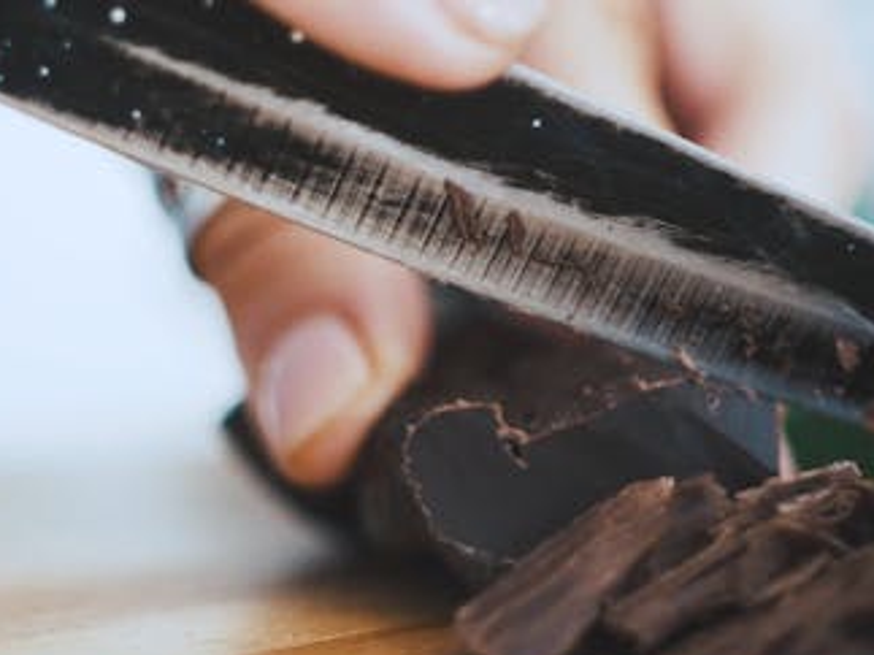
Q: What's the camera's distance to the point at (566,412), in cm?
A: 32 centimetres, roughly.
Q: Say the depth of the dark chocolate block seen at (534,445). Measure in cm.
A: Looks like 32 centimetres.
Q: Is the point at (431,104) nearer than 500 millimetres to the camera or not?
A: Yes
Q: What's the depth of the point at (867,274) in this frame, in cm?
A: Somewhere near 32 centimetres.
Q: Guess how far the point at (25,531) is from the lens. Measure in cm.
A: Around 38 centimetres.
